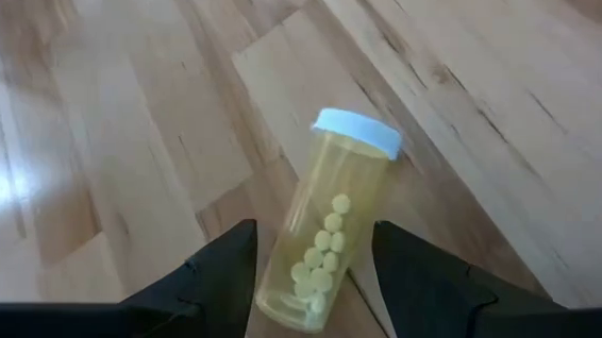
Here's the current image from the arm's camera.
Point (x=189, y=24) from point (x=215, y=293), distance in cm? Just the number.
13.7
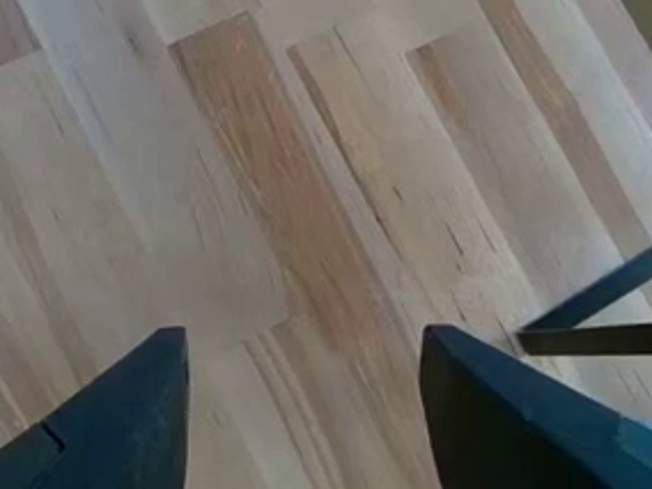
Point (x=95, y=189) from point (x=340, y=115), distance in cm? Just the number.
10.3
